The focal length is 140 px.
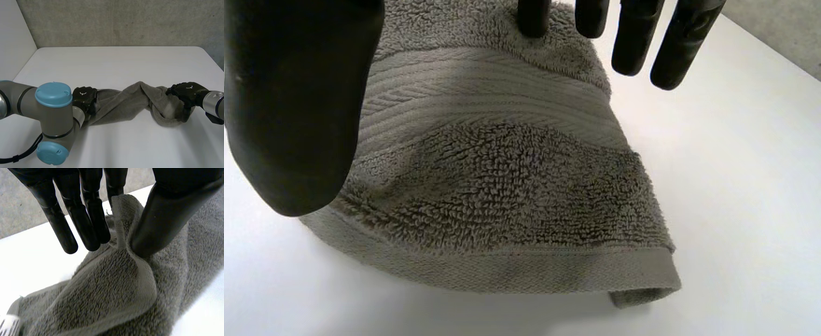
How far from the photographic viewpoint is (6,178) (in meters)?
0.514

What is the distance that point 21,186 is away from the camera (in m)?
0.541

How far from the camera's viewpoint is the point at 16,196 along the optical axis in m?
0.545

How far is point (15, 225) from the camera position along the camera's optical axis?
0.579 m

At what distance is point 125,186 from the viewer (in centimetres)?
72.3

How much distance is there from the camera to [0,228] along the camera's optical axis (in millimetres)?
561

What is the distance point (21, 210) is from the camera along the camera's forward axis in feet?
1.870

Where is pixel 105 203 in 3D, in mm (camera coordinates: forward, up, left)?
(659, 239, 31)

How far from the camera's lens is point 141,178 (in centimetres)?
74.6

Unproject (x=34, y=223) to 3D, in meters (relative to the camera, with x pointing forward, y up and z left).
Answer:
(0.606, 0.131, 0.346)

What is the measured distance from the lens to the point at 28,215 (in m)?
0.586

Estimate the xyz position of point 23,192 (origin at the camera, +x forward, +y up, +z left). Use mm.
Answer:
(550, 245, 359)
